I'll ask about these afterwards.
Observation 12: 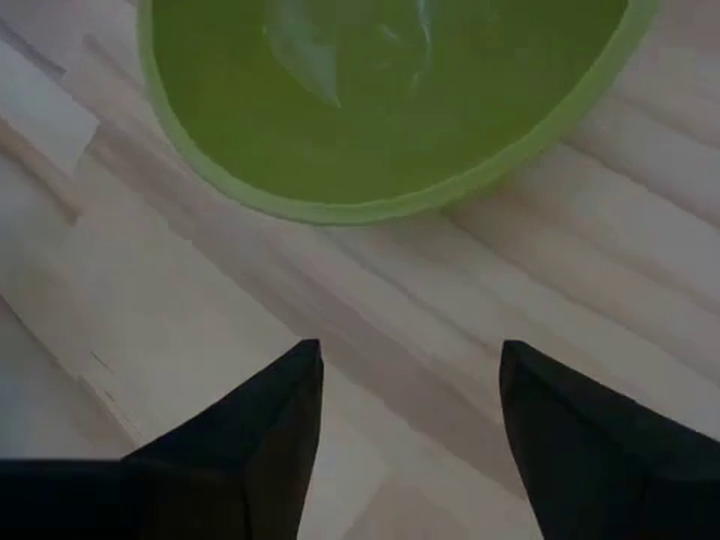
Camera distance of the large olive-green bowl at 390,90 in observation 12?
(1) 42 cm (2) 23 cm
(2)
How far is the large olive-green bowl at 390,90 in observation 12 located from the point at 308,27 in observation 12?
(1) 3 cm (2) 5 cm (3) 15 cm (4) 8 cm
(2)
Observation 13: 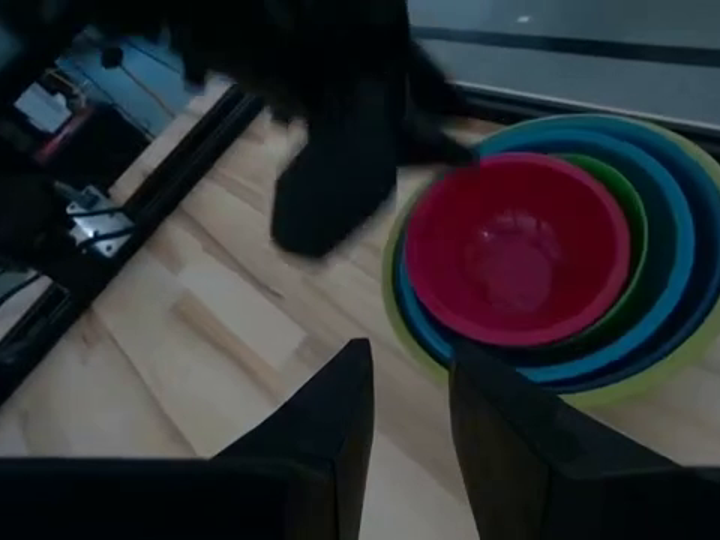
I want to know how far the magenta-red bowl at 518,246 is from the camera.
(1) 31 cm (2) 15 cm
(1)
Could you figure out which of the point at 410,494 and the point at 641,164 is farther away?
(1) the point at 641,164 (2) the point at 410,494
(2)
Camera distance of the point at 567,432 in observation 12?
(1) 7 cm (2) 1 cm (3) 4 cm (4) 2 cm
(1)
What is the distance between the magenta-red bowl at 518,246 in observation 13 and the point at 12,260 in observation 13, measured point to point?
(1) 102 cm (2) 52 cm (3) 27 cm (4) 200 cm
(2)
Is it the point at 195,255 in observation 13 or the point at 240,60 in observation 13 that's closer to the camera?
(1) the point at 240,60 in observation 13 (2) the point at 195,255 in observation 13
(1)
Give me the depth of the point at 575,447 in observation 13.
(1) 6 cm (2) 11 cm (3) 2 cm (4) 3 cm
(1)
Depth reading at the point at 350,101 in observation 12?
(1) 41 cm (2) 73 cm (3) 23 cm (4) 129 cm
(3)
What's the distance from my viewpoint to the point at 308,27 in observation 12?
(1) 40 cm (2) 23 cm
(2)
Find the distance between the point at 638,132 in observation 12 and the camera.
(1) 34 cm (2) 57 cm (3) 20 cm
(3)
